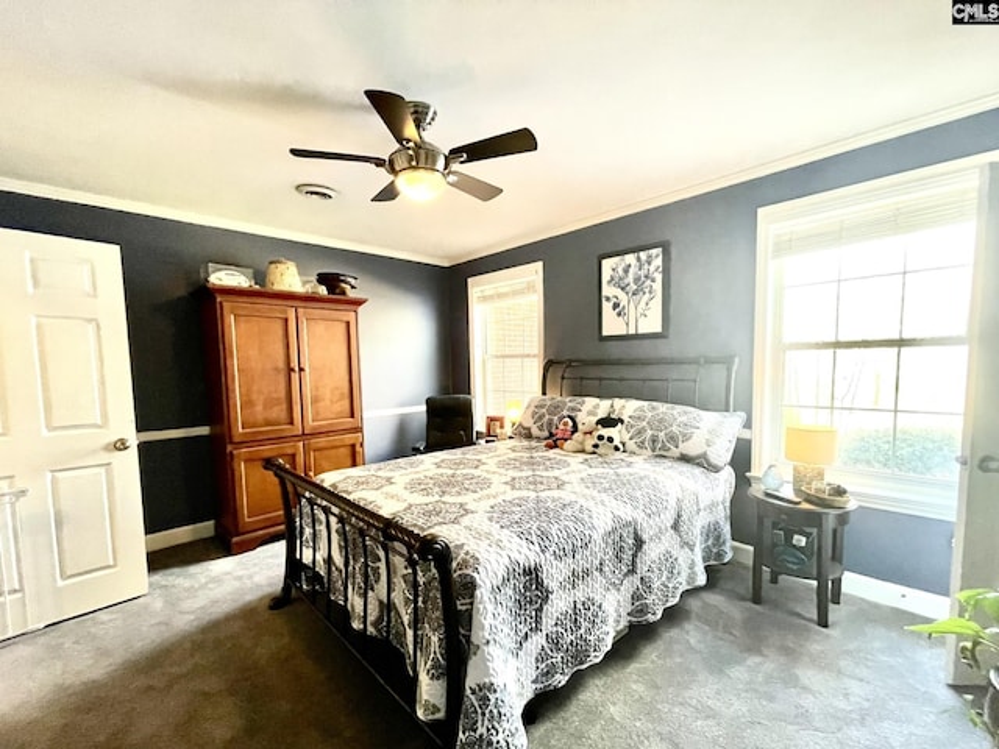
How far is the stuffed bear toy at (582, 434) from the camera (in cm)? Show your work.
Edges: (587, 418), (587, 453)
True span: about 23.6 cm
Span in the image = 453 - 418 = 35 px
Focal length: about 420 px
Distance from the camera = focal length * true span / span in the image = 420 * 23.6 / 35 = 283.2 cm
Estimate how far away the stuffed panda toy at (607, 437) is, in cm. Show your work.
Edges: (607, 415), (607, 454)
True span: about 26.1 cm
Span in the image = 454 - 415 = 39 px
Distance from the camera = focal length * true span / span in the image = 420 * 26.1 / 39 = 281.1 cm
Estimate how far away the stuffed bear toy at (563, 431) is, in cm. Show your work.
Edges: (572, 414), (552, 449)
True span: about 28.4 cm
Span in the image = sqrt((572 - 552)^2 + (449 - 414)^2) = 40 px
Distance from the camera = focal length * true span / span in the image = 420 * 28.4 / 40 = 298.2 cm
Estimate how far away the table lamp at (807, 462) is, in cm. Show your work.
Edges: (798, 424), (798, 491)
True span: about 34.9 cm
Span in the image = 491 - 424 = 67 px
Distance from the camera = focal length * true span / span in the image = 420 * 34.9 / 67 = 218.8 cm
